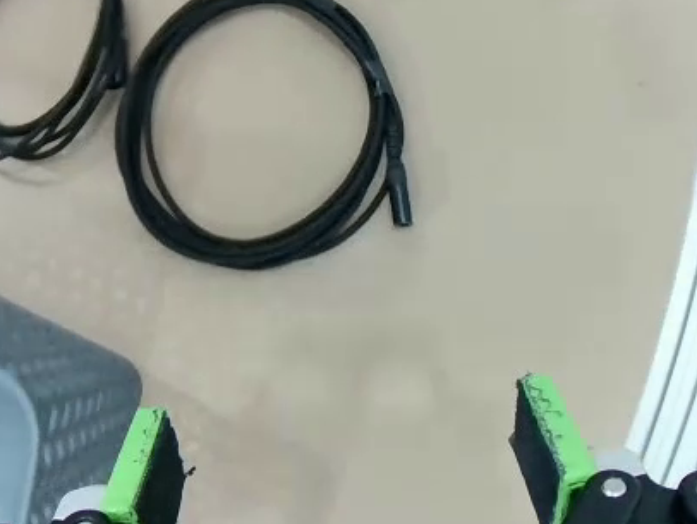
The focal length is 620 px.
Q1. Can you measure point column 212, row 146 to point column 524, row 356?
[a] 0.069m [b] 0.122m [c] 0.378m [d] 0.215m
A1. d

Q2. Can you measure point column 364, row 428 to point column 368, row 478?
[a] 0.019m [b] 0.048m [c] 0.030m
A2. c

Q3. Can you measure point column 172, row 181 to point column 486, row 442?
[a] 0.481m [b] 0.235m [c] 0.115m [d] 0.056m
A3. b

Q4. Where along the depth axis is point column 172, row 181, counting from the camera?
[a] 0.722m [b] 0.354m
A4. b

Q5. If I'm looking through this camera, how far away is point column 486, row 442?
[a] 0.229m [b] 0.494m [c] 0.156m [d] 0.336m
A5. d

